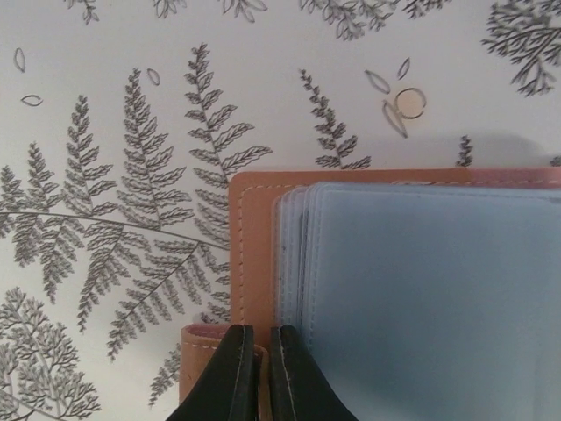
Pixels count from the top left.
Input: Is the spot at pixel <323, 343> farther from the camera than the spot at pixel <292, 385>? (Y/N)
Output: Y
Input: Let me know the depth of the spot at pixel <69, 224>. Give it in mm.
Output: 108 millimeters
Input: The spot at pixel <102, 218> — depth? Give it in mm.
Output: 107 millimeters
